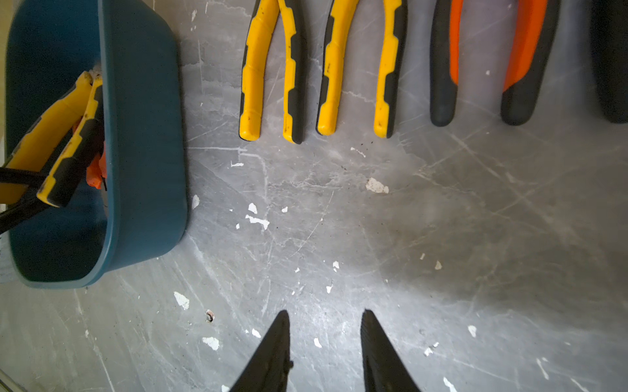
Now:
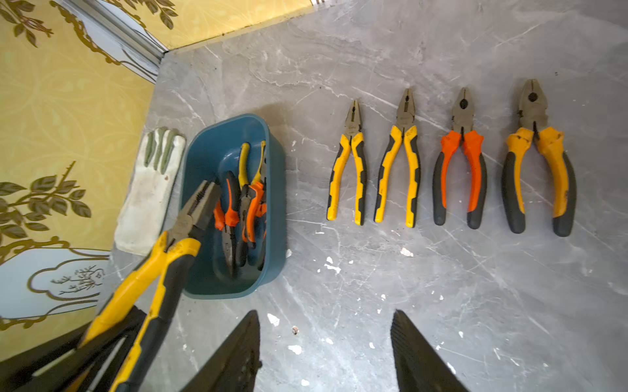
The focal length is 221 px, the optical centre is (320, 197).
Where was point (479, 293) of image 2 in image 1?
[515, 255]
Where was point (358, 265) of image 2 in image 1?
[295, 215]
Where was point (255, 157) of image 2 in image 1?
hidden
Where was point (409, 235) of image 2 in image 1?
[382, 153]
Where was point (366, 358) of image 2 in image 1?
[309, 361]
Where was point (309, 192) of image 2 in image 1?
[220, 98]
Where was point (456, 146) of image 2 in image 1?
out of view
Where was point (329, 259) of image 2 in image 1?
[252, 206]
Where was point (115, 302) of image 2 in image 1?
out of view
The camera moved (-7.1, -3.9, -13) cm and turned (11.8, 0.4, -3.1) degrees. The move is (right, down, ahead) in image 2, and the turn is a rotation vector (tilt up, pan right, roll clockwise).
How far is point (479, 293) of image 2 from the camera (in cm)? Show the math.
Same point in image 1: (515, 255)
Lens distortion: small
With the camera's turn undone = (515, 255) rotated by (-11.8, -0.4, 3.1) degrees = (524, 318)
Disparity in x = 524 - 479 = 45 px
Pixels from centre = 524 - 320 = 204 px
Depth = (focal length · move right - pixels from centre · move ahead) / disparity = (221 · (-7.1) - 204 · (-13)) / 45 = (-1569.1 - (-2652)) / 45 = 1082.9 / 45 = 24.1 cm
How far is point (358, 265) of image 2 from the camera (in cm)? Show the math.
Same point in image 1: (295, 215)
Lens distortion: small
With the camera's turn undone = (295, 215) rotated by (-11.8, -0.4, 3.1) degrees = (290, 261)
Disparity in x = 290 - 358 = -68 px
Pixels from centre = 290 - 320 = -30 px
Depth = (focal length · move right - pixels from centre · move ahead) / disparity = (221 · (-7.1) - (-30) · (-13)) / (-68) = (-1569.1 - 390) / (-68) = -1959.1 / (-68) = 28.8 cm
